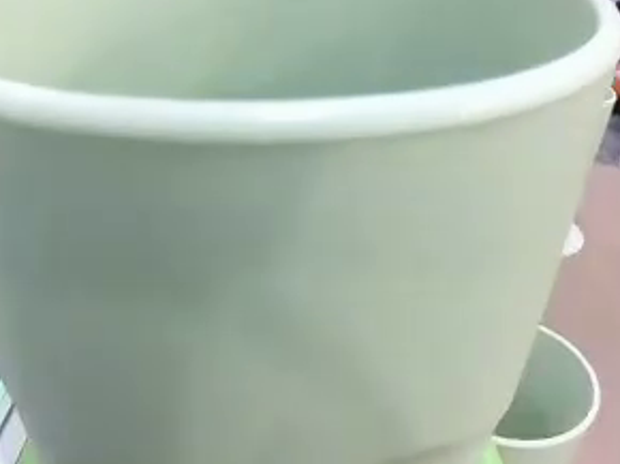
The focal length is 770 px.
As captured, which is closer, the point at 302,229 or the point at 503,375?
the point at 302,229

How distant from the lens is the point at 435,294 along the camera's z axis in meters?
0.068

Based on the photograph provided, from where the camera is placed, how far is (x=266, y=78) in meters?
0.125

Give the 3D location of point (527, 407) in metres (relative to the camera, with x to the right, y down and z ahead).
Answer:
(0.109, 0.086, 0.369)

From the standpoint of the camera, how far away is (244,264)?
0.201 feet

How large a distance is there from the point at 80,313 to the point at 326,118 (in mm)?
29

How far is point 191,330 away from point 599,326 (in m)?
0.631

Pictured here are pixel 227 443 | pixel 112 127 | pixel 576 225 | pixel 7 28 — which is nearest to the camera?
pixel 112 127

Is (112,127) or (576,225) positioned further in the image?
(576,225)

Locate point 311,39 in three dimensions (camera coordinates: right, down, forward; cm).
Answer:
(0.0, -3.1, 12.1)

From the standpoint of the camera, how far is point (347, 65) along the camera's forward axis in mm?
121

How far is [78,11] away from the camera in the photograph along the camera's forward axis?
0.356ft

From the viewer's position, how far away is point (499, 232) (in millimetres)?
68

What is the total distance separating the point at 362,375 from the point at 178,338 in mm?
18

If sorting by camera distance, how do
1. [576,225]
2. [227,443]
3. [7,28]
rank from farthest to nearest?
[576,225] > [7,28] > [227,443]

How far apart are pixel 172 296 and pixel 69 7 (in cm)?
6.3

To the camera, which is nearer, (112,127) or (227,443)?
(112,127)

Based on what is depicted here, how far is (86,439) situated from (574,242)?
2.376 ft

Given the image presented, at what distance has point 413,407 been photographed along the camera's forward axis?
0.255 feet

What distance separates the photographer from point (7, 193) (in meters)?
0.061

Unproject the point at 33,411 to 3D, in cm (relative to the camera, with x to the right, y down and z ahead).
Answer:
(-3.1, 2.1, 8.3)

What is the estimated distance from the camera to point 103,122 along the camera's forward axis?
0.055 meters

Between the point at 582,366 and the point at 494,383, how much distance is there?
0.914ft
